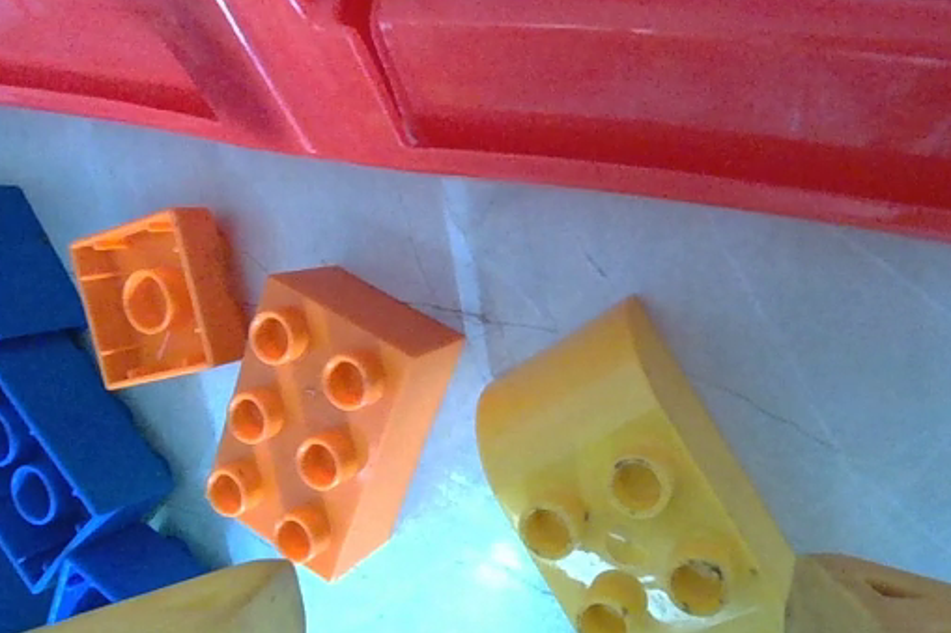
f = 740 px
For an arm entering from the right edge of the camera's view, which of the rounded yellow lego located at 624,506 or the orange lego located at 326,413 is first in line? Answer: the rounded yellow lego
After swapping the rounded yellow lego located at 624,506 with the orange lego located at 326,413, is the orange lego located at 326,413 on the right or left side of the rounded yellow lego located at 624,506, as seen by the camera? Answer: right
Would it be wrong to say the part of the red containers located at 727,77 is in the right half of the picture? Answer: no
